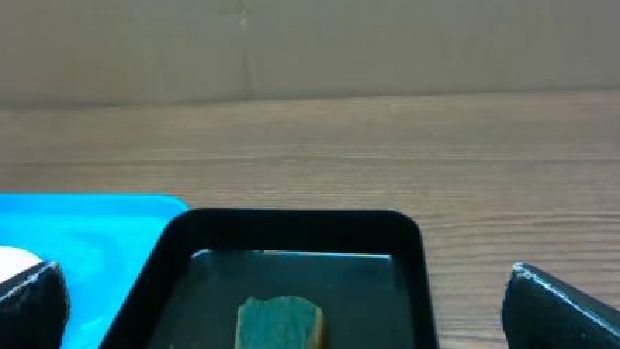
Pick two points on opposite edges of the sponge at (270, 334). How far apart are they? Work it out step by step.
Actual size ≈ 5.1 cm
Opposite edges: (235, 334), (322, 334)
Apparent size = 322 − 235 = 87 px
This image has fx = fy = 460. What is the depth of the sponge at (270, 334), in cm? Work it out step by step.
Depth = focal length × actual size / apparent size = 460 × 5.1 / 87 = 27.0 cm
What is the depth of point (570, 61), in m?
0.571
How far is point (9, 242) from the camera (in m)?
0.409
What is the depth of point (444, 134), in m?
0.515
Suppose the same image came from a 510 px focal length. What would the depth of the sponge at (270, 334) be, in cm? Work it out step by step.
Depth = focal length × actual size / apparent size = 510 × 5.1 / 87 = 29.9 cm
